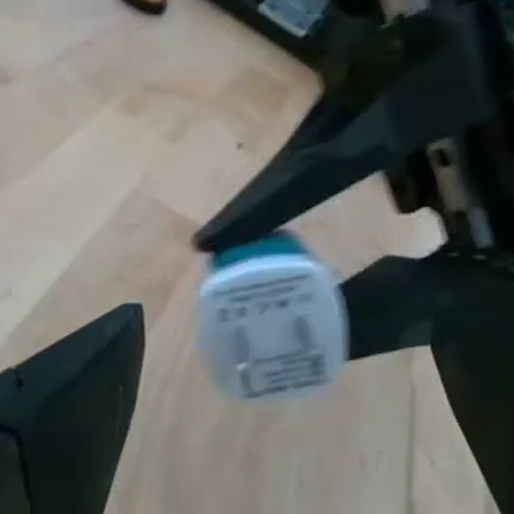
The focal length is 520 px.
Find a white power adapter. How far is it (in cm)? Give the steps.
Position in the image: (273, 332)
Edge pixels: (244, 246), (297, 395)
Span in the image = sqrt((297 - 244)^2 + (395 - 246)^2) = 158 px
Actual span: about 3.4 cm
Depth = focal length * actual span / span in the image = 520 * 3.4 / 158 = 11.2 cm
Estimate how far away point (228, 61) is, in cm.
43.2
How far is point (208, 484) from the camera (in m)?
0.197
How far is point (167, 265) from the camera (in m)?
0.259
